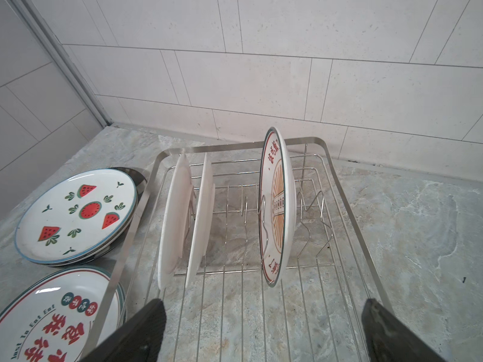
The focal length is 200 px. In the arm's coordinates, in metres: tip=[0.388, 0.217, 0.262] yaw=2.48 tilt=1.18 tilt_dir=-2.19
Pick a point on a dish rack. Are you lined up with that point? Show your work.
Dish rack: at (233, 318)
Where the gripper would land if lowered vertically: (270, 357)
Gap right in the image ≈ -0.054 m
Gap up in the image ≈ 0.044 m
Image right, in the arm's axes = (cos(yaw), sin(yaw)) = (cos(2.48), sin(2.48)) = (-0.789, 0.614)
Image up, in the arm's axes = (-sin(yaw), cos(yaw)) = (-0.614, -0.789)
Move = gap right × image right + gap up × image up = -0.054 × (-0.789, 0.614) + 0.044 × (-0.614, -0.789) = (0.016, -0.068) m
New position = tip + move = (0.388, 0.217) + (0.016, -0.068) = (0.404, 0.149) m
Distance to move = √(0.016² + (-0.068)²) = 0.070 m
Lined up (within 0.02 m)? 0.070 ≥ 0.02, so no
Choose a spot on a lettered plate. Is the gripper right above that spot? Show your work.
Lettered plate: at (40, 329)
Where the gripper would land if lowered vertically: (270, 357)
Gap right in the image ≈ -0.357 m
Gap up in the image ≈ 0.034 m
Image right, in the arm's axes = (cos(yaw), sin(yaw)) = (cos(2.48), sin(2.48)) = (-0.789, 0.614)
Image up, in the arm's axes = (-sin(yaw), cos(yaw)) = (-0.614, -0.789)
Move = gap right × image right + gap up × image up = -0.357 × (-0.789, 0.614) + 0.034 × (-0.614, -0.789) = (0.261, -0.246) m
New position = tip + move = (0.388, 0.217) + (0.261, -0.246) = (0.649, -0.029) m
Distance to move = √(0.261² + (-0.246)²) = 0.359 m
Lined up (within 0.02 m)? 0.359 ≥ 0.02, so no
